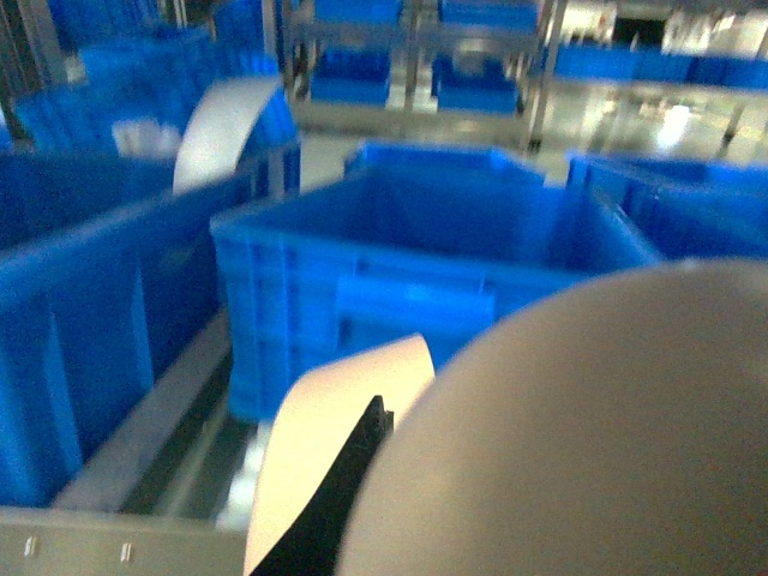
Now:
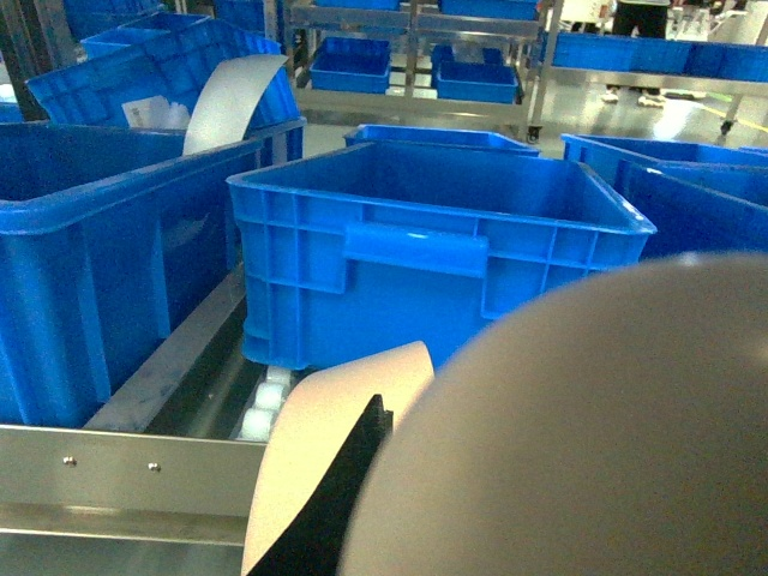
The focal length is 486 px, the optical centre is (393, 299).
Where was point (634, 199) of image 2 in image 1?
[645, 230]
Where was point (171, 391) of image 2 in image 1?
[149, 458]
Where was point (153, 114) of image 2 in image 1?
[143, 139]
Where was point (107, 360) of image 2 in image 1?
[76, 429]
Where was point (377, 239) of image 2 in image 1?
[373, 297]
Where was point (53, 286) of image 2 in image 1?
[10, 357]
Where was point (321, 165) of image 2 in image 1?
[316, 199]
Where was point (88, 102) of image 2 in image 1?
[75, 127]
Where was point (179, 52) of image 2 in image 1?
[170, 74]
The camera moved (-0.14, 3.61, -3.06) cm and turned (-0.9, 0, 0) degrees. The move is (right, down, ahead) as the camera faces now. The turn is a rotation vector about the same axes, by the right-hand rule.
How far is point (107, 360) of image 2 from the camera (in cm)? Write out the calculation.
In image 1: (76, 429)
Lens distortion: small
Without the rotation = (76, 429) rotated by (0.9, 0, 0) degrees = (77, 421)
Shift in y = 421 - 360 = 61 px
Pixels from centre = 421 - 299 = 122 px
Depth = (focal length * move down - pixels from centre * move ahead) / shift = (486 * 3.61 - 122 * (-3.06)) / 61 = (1754.46 - (-373.32)) / 61 = 2127.78 / 61 = 34.9 cm
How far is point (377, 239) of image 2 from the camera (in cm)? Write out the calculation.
In image 1: (373, 297)
Lens distortion: small
Without the rotation = (373, 297) rotated by (0.9, 0, 0) degrees = (373, 289)
Shift in y = 289 - 239 = 50 px
Pixels from centre = 289 - 299 = -10 px
Depth = (focal length * move down - pixels from centre * move ahead) / shift = (486 * 3.61 - (-10) * (-3.06)) / 50 = (1754.46 - 30.6) / 50 = 1723.86 / 50 = 34.5 cm
